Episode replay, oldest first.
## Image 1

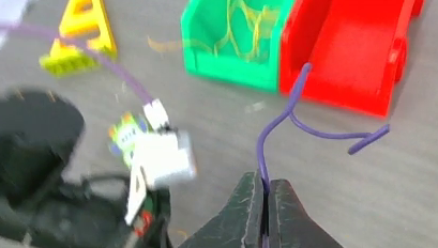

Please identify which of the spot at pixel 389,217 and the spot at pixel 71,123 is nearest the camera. the spot at pixel 71,123
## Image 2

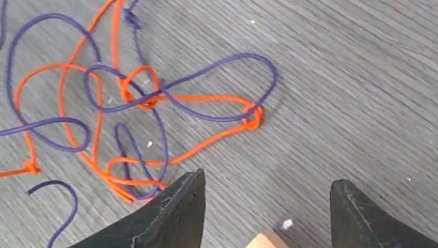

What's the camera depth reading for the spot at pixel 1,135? 279 mm
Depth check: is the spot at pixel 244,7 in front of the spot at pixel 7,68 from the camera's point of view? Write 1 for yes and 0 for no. 1
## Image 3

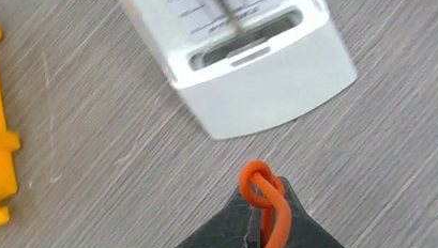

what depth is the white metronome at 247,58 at 210 mm
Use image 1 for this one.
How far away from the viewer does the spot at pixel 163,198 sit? 393 mm
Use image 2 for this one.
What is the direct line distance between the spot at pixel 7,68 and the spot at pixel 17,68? 8 mm
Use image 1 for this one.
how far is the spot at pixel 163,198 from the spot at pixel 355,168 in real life 204 mm
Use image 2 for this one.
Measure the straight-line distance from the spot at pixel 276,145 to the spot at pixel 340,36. 57 mm
